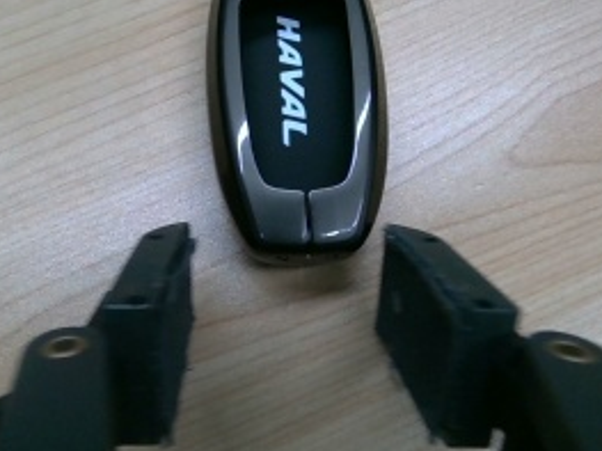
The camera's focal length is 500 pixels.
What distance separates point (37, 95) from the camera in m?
around 0.126 meters
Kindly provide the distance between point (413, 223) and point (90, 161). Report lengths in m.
around 0.081 meters
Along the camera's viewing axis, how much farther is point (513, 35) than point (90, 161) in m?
around 0.023 meters
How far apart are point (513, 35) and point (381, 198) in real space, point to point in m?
around 0.069 meters
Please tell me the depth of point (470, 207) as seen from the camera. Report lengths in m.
around 0.123 meters
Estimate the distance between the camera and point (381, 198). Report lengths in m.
around 0.112 meters
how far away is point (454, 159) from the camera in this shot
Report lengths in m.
around 0.128 meters
